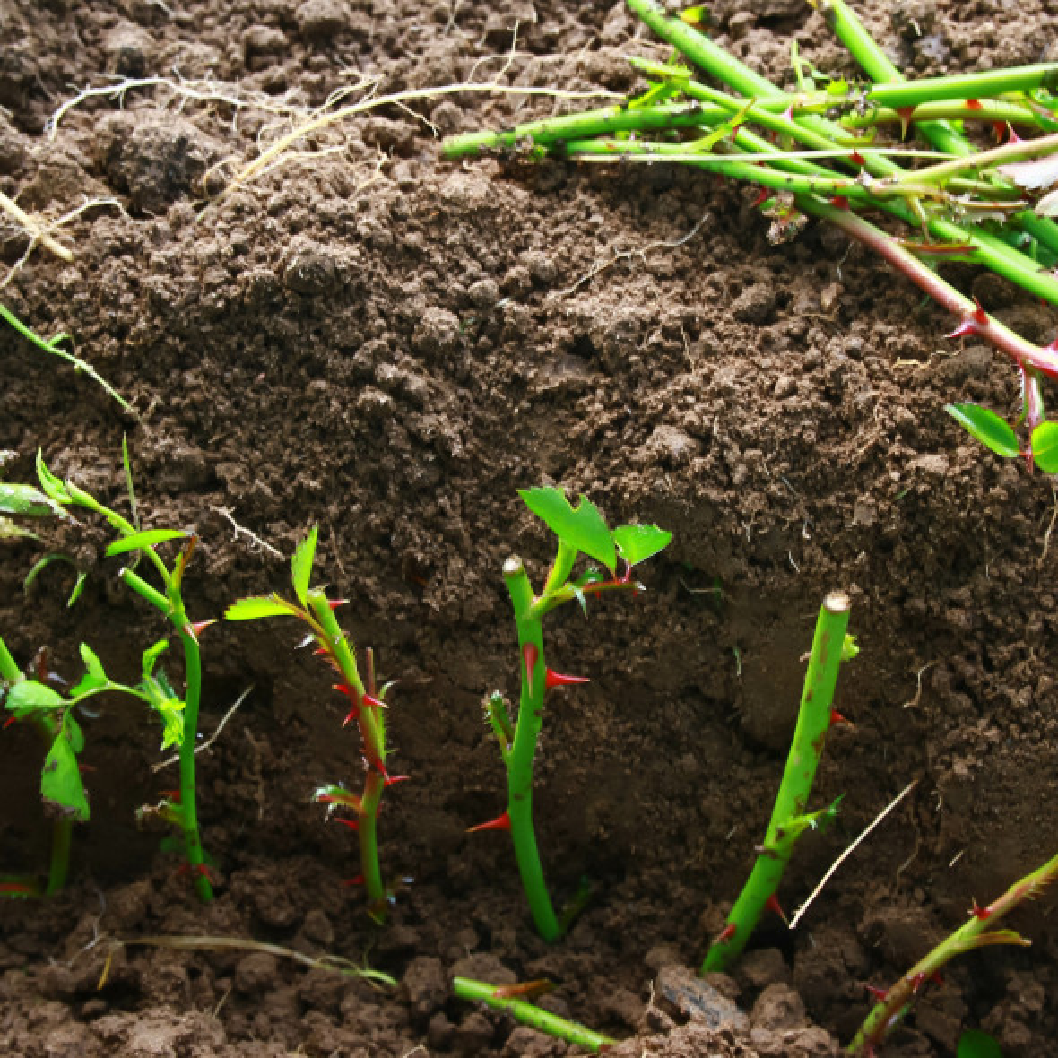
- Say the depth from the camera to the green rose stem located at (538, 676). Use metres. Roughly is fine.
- Close to 0.53 metres.
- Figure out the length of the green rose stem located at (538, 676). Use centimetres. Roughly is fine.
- Looks like 12 centimetres.
